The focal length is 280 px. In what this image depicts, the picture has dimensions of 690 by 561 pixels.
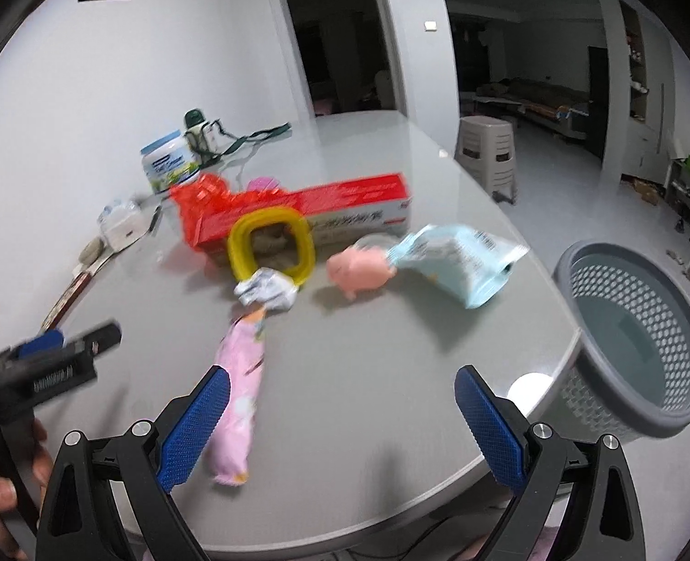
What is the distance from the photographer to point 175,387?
18.5cm

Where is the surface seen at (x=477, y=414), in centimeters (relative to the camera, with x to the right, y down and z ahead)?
(4.8, 4.8, 8.5)

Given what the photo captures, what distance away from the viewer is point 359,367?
0.178 metres

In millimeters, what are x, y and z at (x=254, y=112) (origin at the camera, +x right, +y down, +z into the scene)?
(-626, -1190, 1651)

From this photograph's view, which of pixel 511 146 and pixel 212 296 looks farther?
pixel 511 146

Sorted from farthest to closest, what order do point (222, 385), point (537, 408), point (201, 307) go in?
point (201, 307) → point (537, 408) → point (222, 385)

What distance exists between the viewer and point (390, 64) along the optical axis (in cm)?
186.0

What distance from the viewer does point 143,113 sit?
0.654 m

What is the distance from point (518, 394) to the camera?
0.457 ft

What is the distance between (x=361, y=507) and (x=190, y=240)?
31.1cm

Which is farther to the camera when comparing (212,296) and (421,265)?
(212,296)

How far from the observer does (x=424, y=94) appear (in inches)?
69.89

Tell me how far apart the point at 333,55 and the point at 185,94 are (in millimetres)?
4195

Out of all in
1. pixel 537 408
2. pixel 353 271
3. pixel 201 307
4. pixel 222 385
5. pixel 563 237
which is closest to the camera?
pixel 222 385

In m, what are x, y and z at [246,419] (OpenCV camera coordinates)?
(-0.058, 0.081, 0.145)

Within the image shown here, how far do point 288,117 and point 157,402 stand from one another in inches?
90.02

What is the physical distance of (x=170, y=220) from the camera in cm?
46.9

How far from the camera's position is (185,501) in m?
0.116

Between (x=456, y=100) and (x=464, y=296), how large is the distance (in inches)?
90.74

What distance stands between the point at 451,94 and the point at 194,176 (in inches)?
80.15

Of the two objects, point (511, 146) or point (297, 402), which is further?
point (511, 146)

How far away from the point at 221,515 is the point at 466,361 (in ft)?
0.604

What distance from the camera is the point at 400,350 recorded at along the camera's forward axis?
0.597 ft
